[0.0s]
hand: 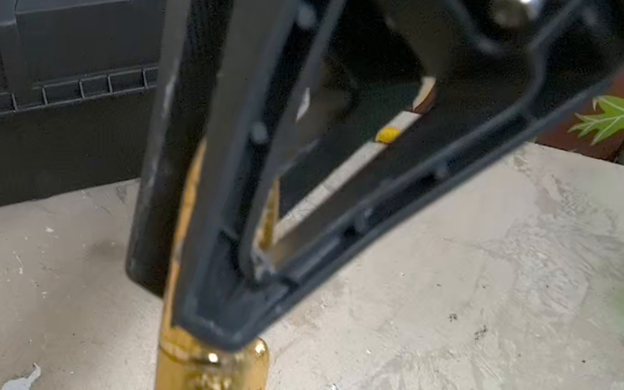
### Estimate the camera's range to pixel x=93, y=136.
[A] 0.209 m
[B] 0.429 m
B

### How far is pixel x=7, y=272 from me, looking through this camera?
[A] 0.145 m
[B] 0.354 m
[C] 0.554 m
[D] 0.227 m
B

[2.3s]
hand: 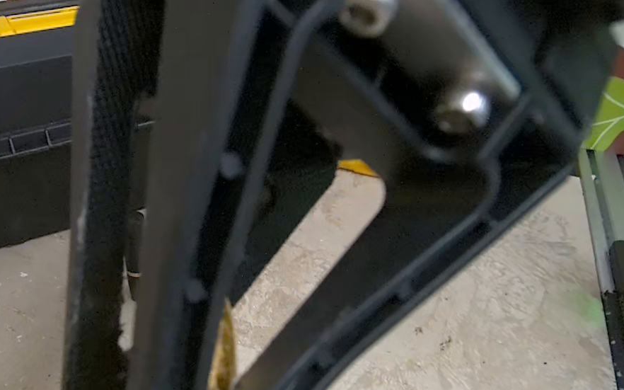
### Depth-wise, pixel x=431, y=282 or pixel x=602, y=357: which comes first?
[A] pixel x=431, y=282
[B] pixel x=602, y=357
A

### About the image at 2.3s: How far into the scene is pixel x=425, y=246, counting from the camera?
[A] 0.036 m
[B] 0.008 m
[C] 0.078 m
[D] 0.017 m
C

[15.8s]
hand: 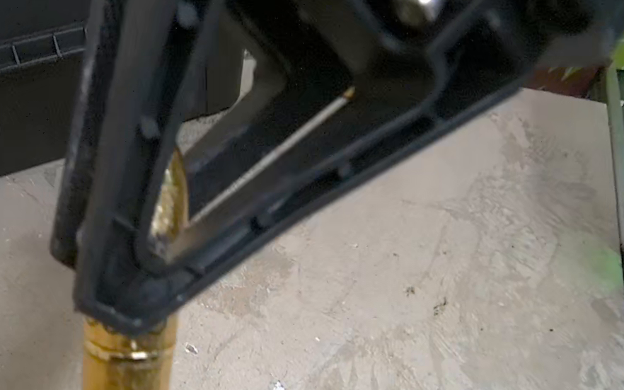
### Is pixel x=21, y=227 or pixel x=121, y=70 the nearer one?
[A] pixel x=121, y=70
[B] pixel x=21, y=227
A

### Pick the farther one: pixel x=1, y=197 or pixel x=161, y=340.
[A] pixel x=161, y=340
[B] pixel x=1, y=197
B

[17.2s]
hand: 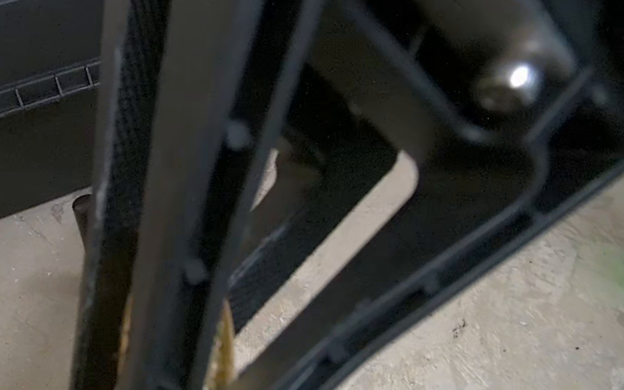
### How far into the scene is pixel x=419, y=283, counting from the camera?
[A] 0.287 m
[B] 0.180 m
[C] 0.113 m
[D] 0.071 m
D

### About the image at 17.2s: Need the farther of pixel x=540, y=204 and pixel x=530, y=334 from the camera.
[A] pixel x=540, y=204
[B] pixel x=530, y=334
B

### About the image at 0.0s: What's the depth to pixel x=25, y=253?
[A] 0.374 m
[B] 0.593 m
A

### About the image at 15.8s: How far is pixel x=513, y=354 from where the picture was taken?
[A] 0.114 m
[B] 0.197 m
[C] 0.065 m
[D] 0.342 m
D

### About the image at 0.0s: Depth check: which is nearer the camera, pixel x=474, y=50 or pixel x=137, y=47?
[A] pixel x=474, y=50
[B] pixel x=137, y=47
A

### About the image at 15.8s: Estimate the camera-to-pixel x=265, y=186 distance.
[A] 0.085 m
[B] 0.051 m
A

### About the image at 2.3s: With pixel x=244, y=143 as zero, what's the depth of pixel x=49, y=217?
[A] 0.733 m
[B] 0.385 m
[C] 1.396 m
B

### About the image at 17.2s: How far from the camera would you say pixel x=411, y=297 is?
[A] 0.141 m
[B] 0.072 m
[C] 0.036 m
B

